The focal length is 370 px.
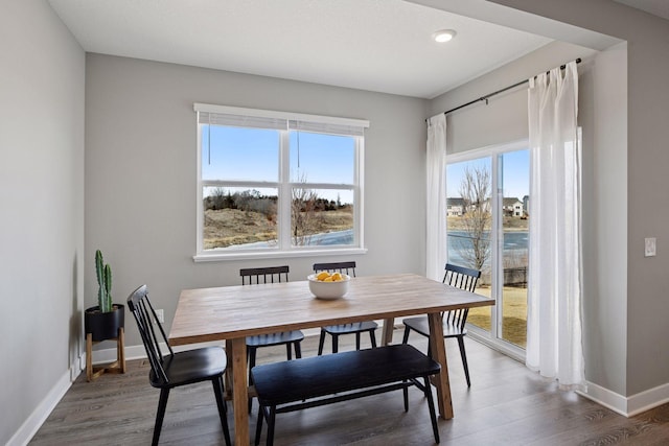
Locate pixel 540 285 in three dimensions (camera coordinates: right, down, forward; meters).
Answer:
(1.60, 0.49, 2.84)

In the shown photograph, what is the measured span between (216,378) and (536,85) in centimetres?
312

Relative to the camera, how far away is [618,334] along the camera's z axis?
2424mm

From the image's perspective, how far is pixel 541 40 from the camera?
2.88m

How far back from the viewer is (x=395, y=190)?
14.2 feet

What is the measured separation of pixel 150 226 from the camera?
336cm

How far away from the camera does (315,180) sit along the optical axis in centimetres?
401

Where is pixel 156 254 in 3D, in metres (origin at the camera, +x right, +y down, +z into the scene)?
(-1.65, 0.29, 3.38)

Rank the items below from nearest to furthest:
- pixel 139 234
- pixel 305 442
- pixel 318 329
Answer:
pixel 305 442 → pixel 139 234 → pixel 318 329

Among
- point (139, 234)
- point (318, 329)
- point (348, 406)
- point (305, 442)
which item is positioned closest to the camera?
point (305, 442)

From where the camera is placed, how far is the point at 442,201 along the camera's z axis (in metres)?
4.07

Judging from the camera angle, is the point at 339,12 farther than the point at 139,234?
No

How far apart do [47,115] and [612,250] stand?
3.86 metres

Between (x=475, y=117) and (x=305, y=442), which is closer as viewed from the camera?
(x=305, y=442)

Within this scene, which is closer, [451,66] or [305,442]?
[305,442]

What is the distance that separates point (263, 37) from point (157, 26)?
0.78 meters

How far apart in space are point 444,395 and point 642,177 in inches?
76.1

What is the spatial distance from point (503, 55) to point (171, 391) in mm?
3848

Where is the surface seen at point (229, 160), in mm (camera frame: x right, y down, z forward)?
(-1059, -632, 3689)

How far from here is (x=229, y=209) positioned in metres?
3.71

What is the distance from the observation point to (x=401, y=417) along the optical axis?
235 centimetres

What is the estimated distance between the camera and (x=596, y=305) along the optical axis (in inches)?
101

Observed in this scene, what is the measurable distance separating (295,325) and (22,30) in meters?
2.26
